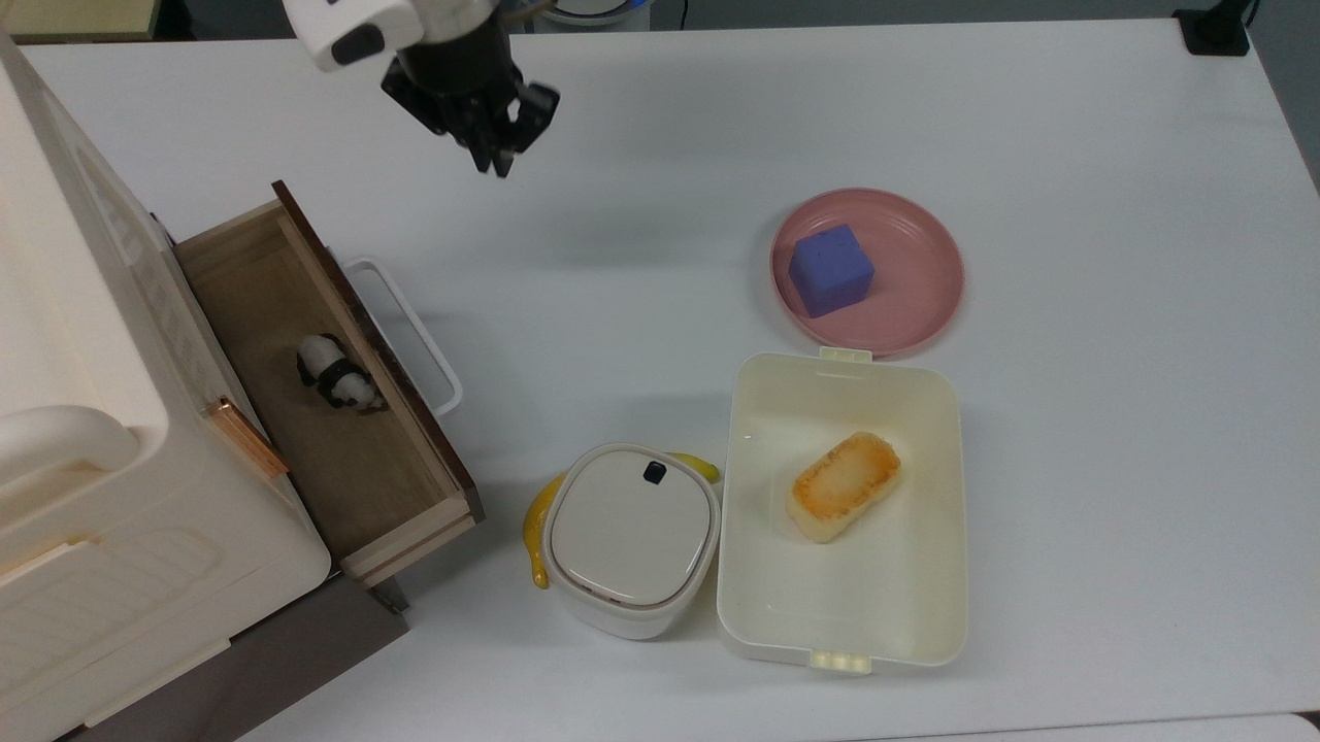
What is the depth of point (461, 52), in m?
0.574
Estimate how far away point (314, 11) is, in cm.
53.5
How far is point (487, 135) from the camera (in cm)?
67.3
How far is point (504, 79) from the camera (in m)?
0.622
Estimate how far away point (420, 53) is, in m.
0.572
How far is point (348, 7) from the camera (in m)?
0.528
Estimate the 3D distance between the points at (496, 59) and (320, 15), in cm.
11.4
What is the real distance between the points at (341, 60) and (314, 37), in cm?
2.0
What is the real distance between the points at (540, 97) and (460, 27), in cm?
10.7
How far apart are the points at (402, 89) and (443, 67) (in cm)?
9.8
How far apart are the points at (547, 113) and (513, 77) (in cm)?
3.3
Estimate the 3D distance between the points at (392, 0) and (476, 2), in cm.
4.9
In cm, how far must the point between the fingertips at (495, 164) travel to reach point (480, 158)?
2.1
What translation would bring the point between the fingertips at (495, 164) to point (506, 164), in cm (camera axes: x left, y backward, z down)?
-1.2, 2.0, 0.4
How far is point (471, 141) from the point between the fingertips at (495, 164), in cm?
3.8
